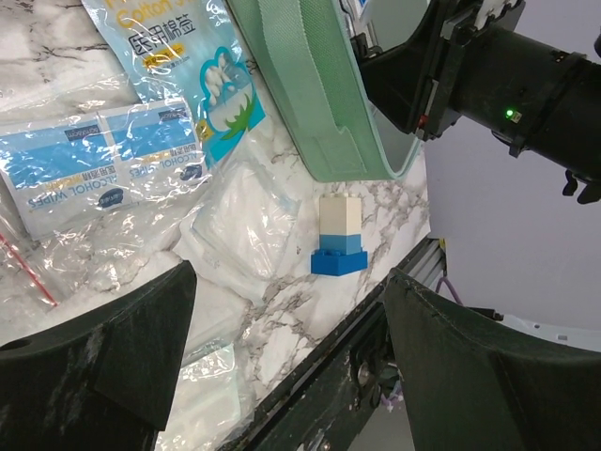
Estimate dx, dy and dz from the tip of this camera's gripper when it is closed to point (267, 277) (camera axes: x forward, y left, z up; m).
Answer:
(0.152, 0.023, -0.020)

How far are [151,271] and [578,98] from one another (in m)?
0.265

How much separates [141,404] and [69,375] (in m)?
0.038

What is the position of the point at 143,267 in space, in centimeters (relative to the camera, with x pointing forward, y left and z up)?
(22.1, 9.6, -2.3)

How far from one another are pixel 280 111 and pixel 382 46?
8.65 inches

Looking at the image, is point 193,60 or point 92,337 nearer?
point 92,337

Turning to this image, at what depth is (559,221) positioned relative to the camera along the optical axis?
61.8 centimetres

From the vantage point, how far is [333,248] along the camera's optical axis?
372 millimetres

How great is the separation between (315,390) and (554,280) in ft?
1.694

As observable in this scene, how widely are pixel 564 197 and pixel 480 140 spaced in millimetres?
166

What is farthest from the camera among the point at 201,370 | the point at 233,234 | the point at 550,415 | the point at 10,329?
the point at 233,234

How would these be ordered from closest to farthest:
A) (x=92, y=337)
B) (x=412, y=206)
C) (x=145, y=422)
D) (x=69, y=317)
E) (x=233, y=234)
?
1. (x=92, y=337)
2. (x=145, y=422)
3. (x=69, y=317)
4. (x=233, y=234)
5. (x=412, y=206)

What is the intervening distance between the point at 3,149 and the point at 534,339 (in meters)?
0.206

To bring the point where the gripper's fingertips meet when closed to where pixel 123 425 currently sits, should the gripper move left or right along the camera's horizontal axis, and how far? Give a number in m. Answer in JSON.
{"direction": "left", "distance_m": 0.040}

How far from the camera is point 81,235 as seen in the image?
0.191 metres

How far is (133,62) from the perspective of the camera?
0.672 ft

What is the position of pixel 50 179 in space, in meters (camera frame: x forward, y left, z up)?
(0.171, 0.119, 0.024)

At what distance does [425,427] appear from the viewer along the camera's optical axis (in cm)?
10.0

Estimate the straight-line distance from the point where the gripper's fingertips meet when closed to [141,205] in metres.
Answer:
0.113

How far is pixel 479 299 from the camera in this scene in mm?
741

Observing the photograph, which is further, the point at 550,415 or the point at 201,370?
the point at 201,370

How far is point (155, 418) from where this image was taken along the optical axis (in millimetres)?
114

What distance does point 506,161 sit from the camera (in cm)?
63.7

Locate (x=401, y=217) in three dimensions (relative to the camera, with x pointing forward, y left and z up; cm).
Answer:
(57.7, -15.4, 2.0)

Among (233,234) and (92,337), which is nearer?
(92,337)

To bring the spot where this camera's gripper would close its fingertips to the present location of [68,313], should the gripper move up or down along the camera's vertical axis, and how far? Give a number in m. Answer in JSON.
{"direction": "down", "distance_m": 0.024}

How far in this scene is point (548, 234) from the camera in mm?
633
